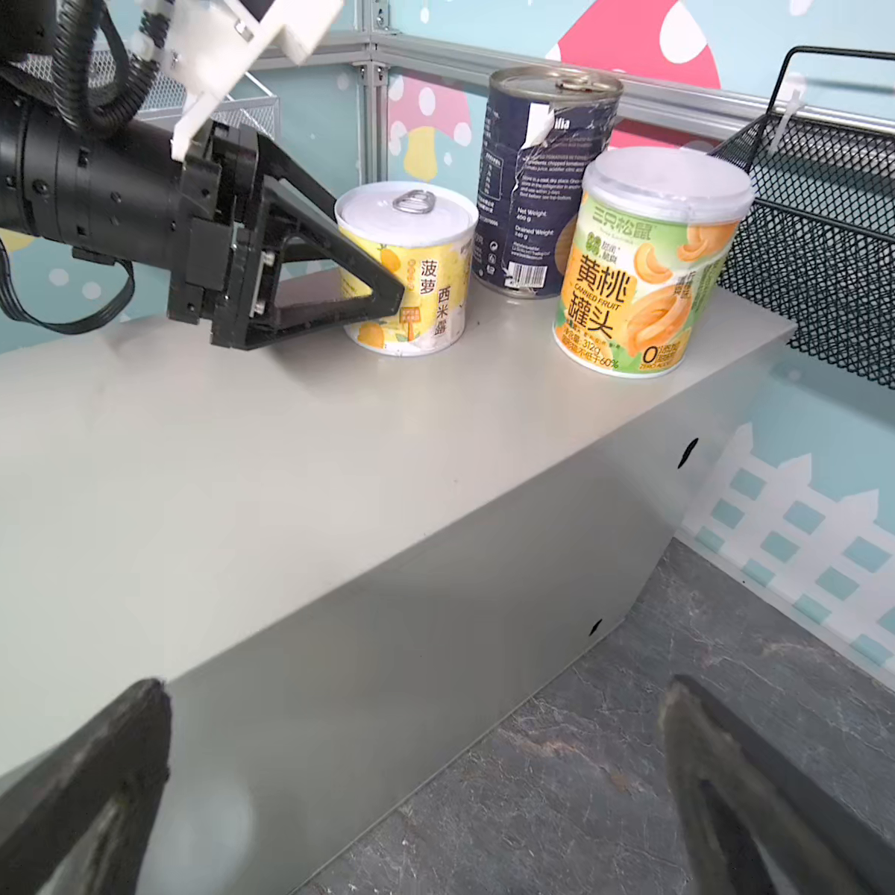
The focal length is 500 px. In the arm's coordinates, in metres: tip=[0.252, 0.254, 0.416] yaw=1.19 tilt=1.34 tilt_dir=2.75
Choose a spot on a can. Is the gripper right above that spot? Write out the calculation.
Can: pixel (667, 200)
Spot straight below the gripper: (398, 812)
Error right in the picture ≈ 0.111 m
Error up in the picture ≈ 0.186 m
Picture right, in the arm's axes = (cos(yaw), sin(yaw)) = (cos(1.19), sin(1.19)) = (0.372, 0.928)
Picture up, in the arm's axes = (-sin(yaw), cos(yaw)) = (-0.928, 0.372)
Move = error right × picture right + error up × picture up = 0.111 × (0.372, 0.928) + 0.186 × (-0.928, 0.372) = (-0.131, 0.172) m
Goal = tip + move = (0.252, 0.254) + (-0.131, 0.172) = (0.121, 0.426) m
Distance to move = √((-0.131)² + 0.172²) = 0.216 m
Lined up (within 0.02 m)? 0.216 ≥ 0.02, so no
